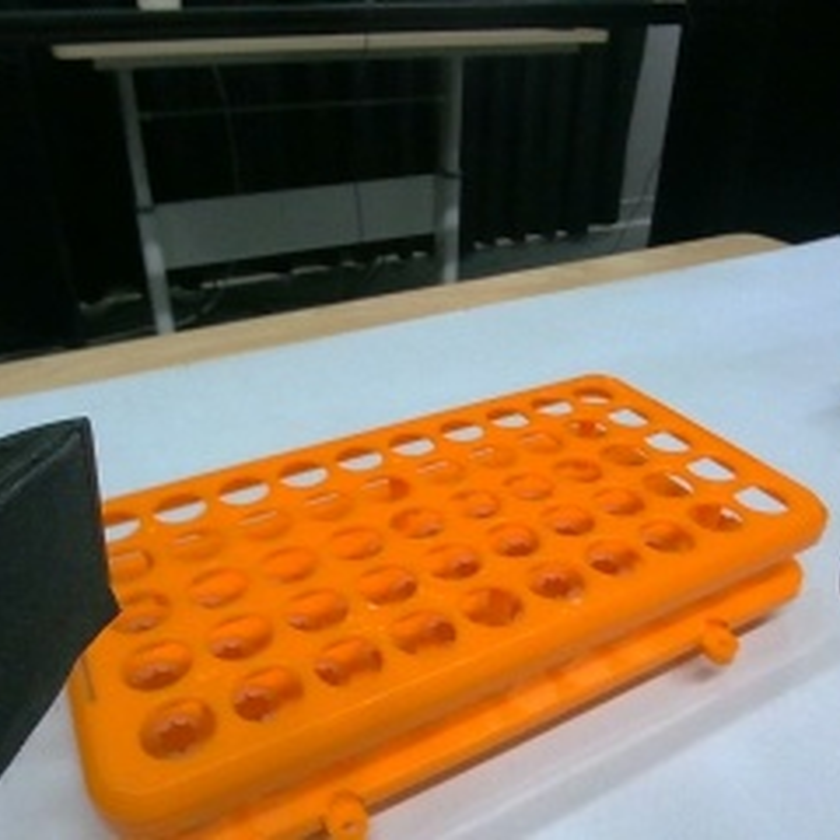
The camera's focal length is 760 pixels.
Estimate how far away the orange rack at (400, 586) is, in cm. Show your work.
True span ≈ 23.9 cm
Edges: (75, 709), (823, 513)
Span in pixels = √((823 - 75)² + (709 - 513)²) = 773 px
Distance from the camera = focal length · true span / span in pixels = 760 · 23.9 / 773 = 23.5 cm
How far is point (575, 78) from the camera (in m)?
2.414
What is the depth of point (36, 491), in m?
0.077
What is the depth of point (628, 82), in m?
2.503
